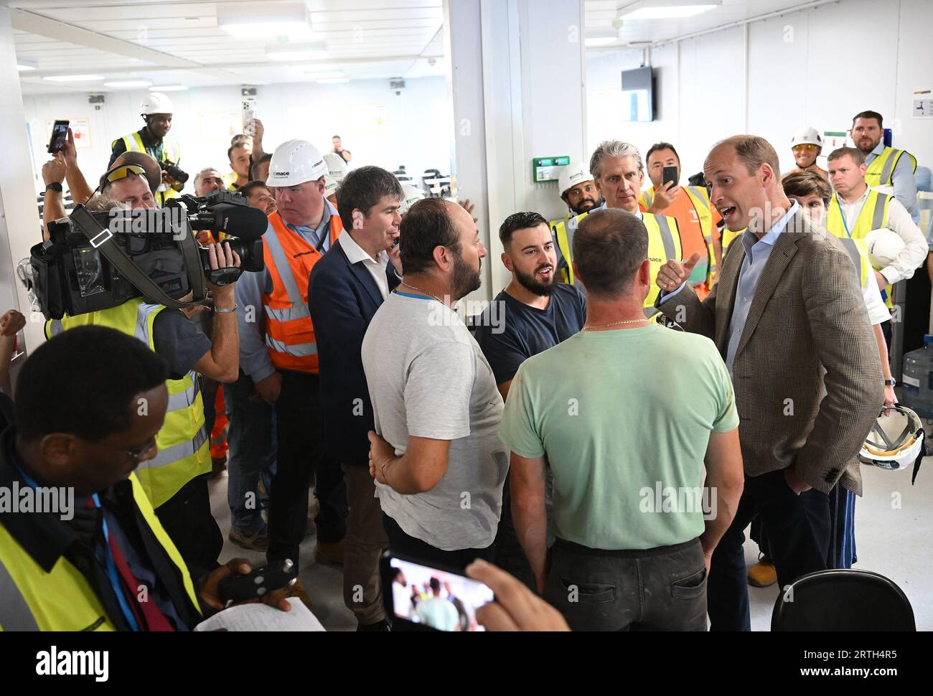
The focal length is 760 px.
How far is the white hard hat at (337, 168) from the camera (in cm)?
546.5
